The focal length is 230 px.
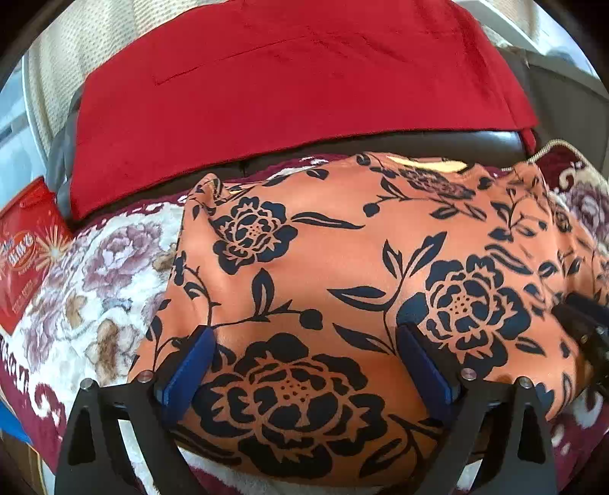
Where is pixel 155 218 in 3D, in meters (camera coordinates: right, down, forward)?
(-0.213, -0.060, 0.286)

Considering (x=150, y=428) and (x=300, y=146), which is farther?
(x=300, y=146)

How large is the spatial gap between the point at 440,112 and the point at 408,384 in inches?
18.52

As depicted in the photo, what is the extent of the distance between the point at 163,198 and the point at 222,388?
0.343 m

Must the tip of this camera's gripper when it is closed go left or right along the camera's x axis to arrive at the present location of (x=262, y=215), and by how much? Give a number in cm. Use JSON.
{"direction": "left", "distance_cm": 3.2}

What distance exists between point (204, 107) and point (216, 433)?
0.527m

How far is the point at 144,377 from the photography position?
0.068 metres

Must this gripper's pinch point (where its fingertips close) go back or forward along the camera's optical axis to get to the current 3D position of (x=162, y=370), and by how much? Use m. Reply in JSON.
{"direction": "back", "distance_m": 0.057}

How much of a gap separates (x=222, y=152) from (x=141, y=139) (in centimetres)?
23.8

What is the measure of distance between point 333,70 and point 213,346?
0.474 metres

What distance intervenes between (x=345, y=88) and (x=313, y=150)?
146mm

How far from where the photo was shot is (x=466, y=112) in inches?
12.44

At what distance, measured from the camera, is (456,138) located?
0.346 metres

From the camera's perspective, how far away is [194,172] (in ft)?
1.330

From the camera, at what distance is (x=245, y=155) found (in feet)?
1.309

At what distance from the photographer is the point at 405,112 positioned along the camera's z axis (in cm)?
33.9

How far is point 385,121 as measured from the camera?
0.351 m

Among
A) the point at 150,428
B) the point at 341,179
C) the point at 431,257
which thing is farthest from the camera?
the point at 341,179

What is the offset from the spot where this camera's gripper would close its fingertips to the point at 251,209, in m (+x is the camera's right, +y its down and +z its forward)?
(-0.042, -0.077, 0.054)

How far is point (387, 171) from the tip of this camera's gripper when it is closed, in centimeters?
15.5

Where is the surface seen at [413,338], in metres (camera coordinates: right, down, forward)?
(0.052, 0.037, 0.097)

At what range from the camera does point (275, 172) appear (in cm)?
32.4

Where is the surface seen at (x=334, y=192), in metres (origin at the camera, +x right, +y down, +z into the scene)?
(0.025, -0.054, 0.179)

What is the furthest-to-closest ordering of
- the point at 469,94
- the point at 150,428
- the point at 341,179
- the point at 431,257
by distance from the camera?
the point at 469,94
the point at 341,179
the point at 431,257
the point at 150,428

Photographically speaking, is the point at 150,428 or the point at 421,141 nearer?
the point at 150,428

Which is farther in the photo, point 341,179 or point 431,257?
point 341,179

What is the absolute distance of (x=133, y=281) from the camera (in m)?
0.201
